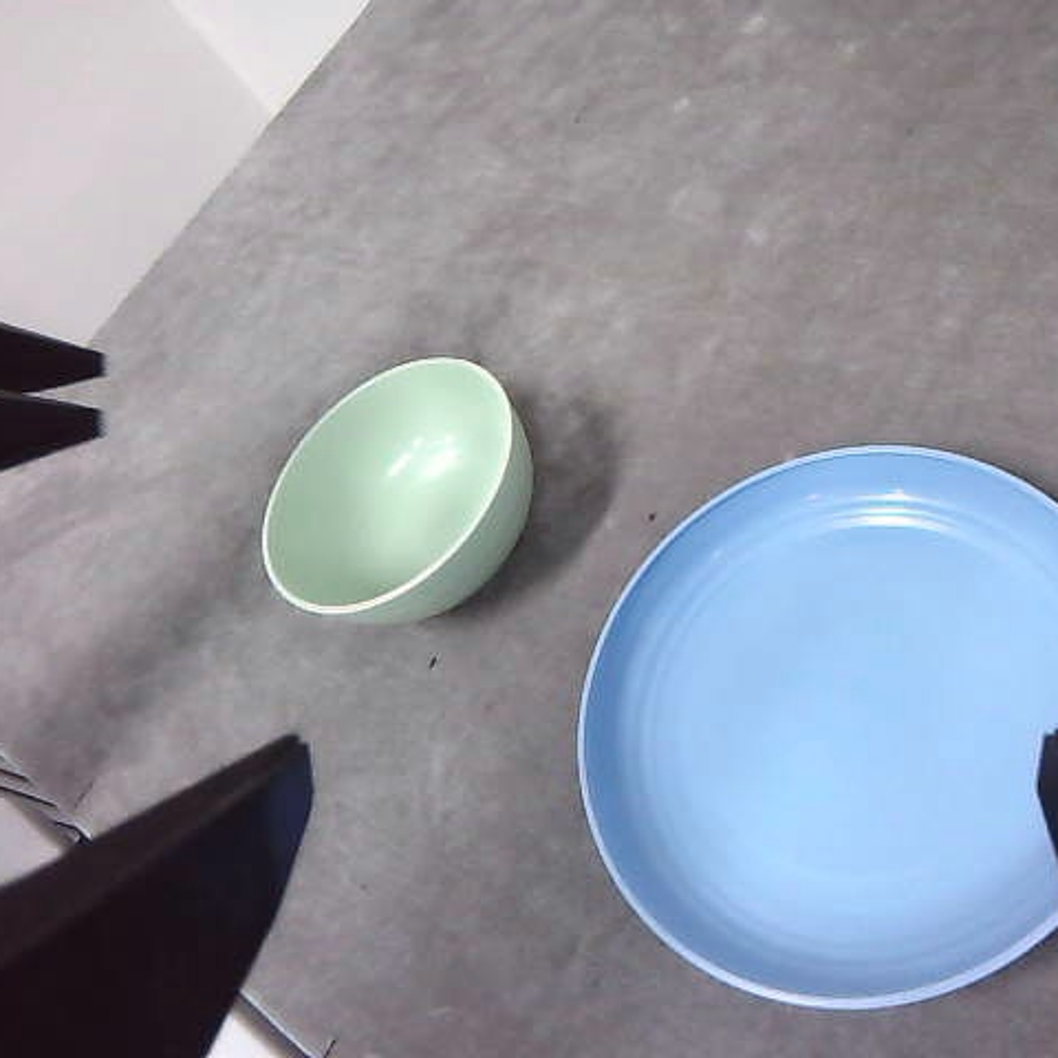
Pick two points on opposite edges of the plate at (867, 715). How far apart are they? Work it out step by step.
Real size ≈ 19.5 cm
Edge pixels: (719, 980), (1001, 471)
Size in pixels = √((1001 − 719)² + (980 − 471)²) = 582 px
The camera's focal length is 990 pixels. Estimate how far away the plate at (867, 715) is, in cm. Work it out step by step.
Distance = focal length × real size / size in pixels = 990 × 19.5 / 582 = 33.2 cm
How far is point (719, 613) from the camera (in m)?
0.392
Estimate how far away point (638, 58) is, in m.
0.634
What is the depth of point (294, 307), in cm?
65.5
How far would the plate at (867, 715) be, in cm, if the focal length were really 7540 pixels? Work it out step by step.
Distance = focal length × real size / size in pixels = 7540 × 19.5 / 582 = 252.6 cm
